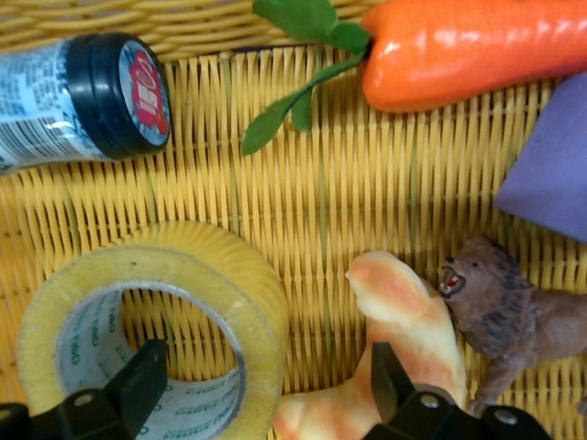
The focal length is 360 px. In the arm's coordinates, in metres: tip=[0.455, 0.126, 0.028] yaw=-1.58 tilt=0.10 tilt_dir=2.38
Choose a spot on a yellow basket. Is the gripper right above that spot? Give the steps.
Yellow basket: pixel (400, 183)
Spot straight below the gripper: (272, 350)
Offset right in the picture ≈ 0.061 m
Offset up in the picture ≈ 0.075 m
Picture right, in the arm's axes = (cos(yaw), sin(yaw)) = (cos(-1.58), sin(-1.58)) = (-0.009, -1.000)
Picture up, in the arm's axes = (-sin(yaw), cos(yaw)) = (1.000, -0.009)
Move = offset right × picture right + offset up × picture up = 0.061 × (-0.009, -1.000) + 0.075 × (1.000, -0.009) = (0.074, -0.062) m
Goal = tip + move = (0.455, 0.126) + (0.074, -0.062) = (0.529, 0.064) m
Distance to move = √(0.074² + (-0.062)²) = 0.097 m
Lined up (within 0.02 m)? 0.097 ≥ 0.02, so no
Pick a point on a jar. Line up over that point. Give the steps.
Jar: pixel (84, 98)
Spot straight below the gripper: (272, 350)
Offset right in the picture ≈ -0.061 m
Offset up in the picture ≈ 0.108 m
Picture right, in the arm's axes = (cos(yaw), sin(yaw)) = (cos(-1.58), sin(-1.58)) = (-0.009, -1.000)
Picture up, in the arm's axes = (-sin(yaw), cos(yaw)) = (1.000, -0.009)
Move = offset right × picture right + offset up × picture up = -0.061 × (-0.009, -1.000) + 0.108 × (1.000, -0.009) = (0.109, 0.060) m
Goal = tip + move = (0.455, 0.126) + (0.109, 0.060) = (0.564, 0.186) m
Distance to move = √(0.109² + 0.060²) = 0.124 m
Already lined up (within 0.02 m)? 0.124 ≥ 0.02, so no
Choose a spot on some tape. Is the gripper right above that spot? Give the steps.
Tape: pixel (71, 341)
Spot straight below the gripper: (272, 350)
Offset right in the picture ≈ -0.085 m
Offset up in the picture ≈ 0.009 m
Picture right, in the arm's axes = (cos(yaw), sin(yaw)) = (cos(-1.58), sin(-1.58)) = (-0.009, -1.000)
Picture up, in the arm's axes = (-sin(yaw), cos(yaw)) = (1.000, -0.009)
Move = offset right × picture right + offset up × picture up = -0.085 × (-0.009, -1.000) + 0.009 × (1.000, -0.009) = (0.010, 0.085) m
Goal = tip + move = (0.455, 0.126) + (0.010, 0.085) = (0.465, 0.211) m
Distance to move = √(0.010² + 0.085²) = 0.086 m
Lined up (within 0.02 m)? 0.086 ≥ 0.02, so no
